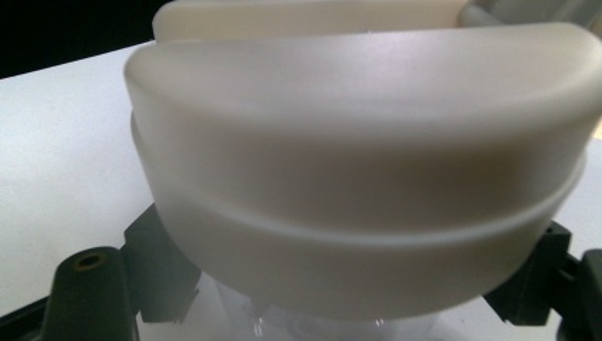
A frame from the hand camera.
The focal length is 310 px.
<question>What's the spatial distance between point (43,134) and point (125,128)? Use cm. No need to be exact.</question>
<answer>Close to 6 cm.</answer>
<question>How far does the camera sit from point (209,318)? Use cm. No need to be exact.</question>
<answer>13 cm or so.</answer>
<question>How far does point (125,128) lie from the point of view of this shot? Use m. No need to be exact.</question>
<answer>Somewhere near 0.25 m.</answer>
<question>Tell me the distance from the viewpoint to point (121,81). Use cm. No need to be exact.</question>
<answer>32 cm.</answer>
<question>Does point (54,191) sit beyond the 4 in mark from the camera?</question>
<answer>Yes.</answer>
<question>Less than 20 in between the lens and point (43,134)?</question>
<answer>Yes.</answer>
